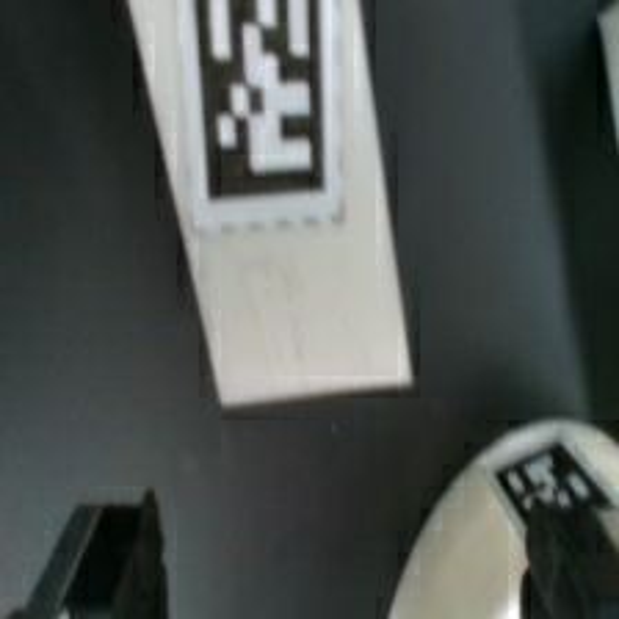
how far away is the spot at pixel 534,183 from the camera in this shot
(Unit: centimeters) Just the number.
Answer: 11.6
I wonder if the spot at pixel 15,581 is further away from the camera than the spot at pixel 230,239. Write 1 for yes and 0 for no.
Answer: 1
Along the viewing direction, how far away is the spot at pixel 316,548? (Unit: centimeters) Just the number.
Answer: 12.5
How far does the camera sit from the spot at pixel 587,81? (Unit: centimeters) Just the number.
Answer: 11.4
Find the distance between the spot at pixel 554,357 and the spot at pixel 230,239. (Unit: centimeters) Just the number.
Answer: 9.8
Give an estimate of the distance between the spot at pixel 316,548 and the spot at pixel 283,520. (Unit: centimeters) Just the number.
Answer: 1.1
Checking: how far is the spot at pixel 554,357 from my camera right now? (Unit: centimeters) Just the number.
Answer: 12.5
